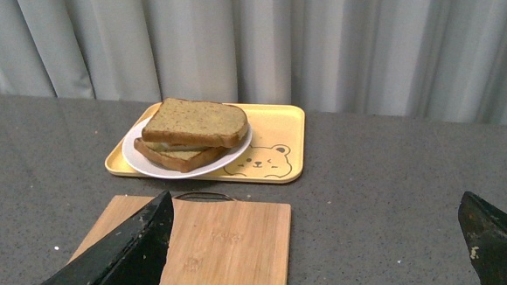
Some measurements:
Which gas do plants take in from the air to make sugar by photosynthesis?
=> Carbon dioxide
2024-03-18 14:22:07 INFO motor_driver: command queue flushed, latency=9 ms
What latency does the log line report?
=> 9 ms
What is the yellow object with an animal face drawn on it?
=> A tray
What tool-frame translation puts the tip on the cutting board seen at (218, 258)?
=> Left by 7.5 centimeters / down by 24.7 centimeters / forward by 17.6 centimeters
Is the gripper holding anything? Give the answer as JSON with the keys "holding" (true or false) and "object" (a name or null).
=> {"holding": false, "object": null}
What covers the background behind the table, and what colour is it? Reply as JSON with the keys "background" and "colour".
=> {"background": "curtain", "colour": "grey"}
